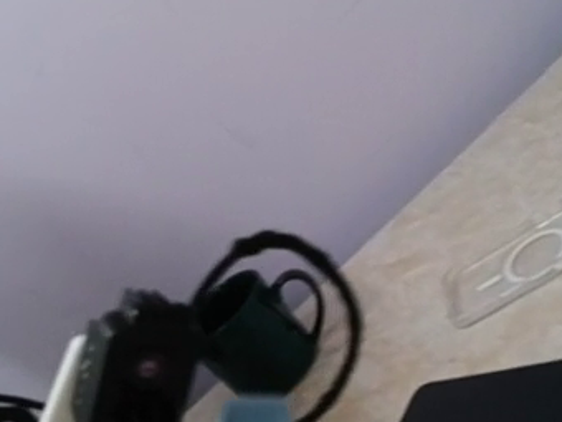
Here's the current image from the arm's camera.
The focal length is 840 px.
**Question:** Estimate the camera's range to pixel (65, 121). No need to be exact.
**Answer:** 77 cm

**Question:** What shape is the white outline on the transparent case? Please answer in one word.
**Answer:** Circle

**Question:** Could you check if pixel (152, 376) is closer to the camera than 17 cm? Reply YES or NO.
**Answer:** NO

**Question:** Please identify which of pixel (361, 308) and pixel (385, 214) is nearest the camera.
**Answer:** Pixel (361, 308)

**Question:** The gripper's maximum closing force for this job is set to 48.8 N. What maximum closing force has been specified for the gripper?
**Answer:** 48.8 N

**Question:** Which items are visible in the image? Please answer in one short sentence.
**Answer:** A dark mug, a clear case, a black cable, a black device, a light blue object and a dark flat object are visible.

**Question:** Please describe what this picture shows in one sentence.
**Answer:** A tilted view shows a dark green mug, a clear phone case and a black object on a beige surface beside a pale wall, with a black device and cable in the foreground.

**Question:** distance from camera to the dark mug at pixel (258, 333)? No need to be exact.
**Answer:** 67 cm

